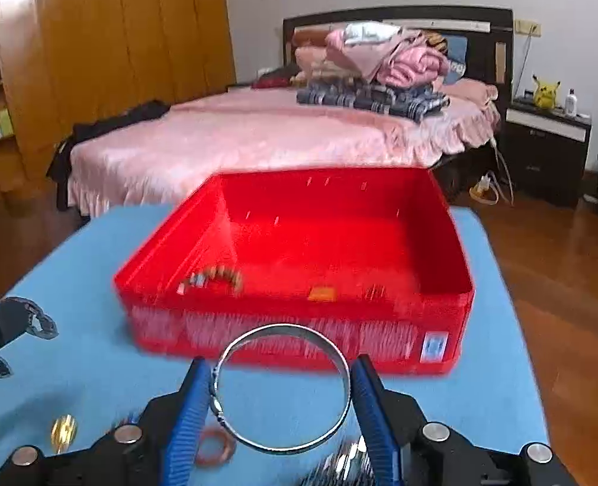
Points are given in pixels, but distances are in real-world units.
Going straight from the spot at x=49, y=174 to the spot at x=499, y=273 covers 80.7 inches.
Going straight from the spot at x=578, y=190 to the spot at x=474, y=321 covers 69.4 inches.
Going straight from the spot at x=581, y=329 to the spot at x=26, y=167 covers 139.8 inches.
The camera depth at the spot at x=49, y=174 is 63.4 inches.
